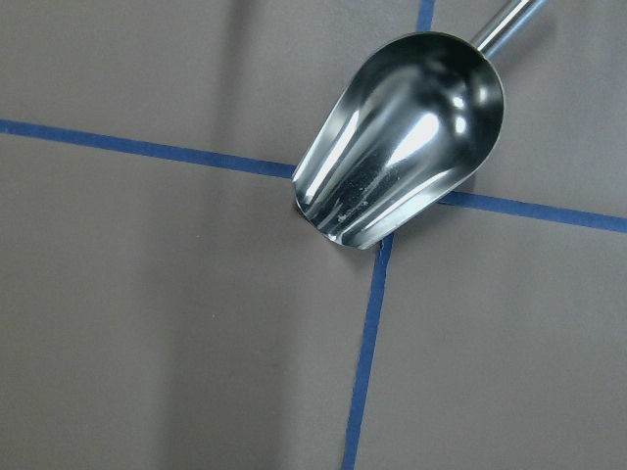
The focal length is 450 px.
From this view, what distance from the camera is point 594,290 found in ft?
1.03

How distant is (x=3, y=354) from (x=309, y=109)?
0.29m

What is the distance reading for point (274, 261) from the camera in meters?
0.33

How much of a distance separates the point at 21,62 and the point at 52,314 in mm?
188

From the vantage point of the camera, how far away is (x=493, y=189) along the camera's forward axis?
318 millimetres

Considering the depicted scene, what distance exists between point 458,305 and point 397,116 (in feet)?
0.45

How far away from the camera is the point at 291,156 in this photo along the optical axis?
0.33 meters

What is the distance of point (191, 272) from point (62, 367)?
0.12 m

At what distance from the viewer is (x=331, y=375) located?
32.4 cm

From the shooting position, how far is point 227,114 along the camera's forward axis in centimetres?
32.6

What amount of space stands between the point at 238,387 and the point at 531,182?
253 mm

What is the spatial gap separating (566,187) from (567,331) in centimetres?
10.1

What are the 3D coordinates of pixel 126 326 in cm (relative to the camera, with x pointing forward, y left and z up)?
(33.0, 13.7, -6.8)

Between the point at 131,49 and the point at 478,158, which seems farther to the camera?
the point at 131,49

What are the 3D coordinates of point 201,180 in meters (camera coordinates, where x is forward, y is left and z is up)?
(0.327, 0.082, 0.038)

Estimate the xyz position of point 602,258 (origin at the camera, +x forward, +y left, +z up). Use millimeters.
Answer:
(315, -201, -17)

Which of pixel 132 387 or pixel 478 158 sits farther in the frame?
pixel 132 387

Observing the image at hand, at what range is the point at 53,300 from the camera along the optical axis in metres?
0.33

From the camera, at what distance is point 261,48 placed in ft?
1.07

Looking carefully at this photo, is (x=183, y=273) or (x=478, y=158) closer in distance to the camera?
(x=478, y=158)

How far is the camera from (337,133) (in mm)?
302
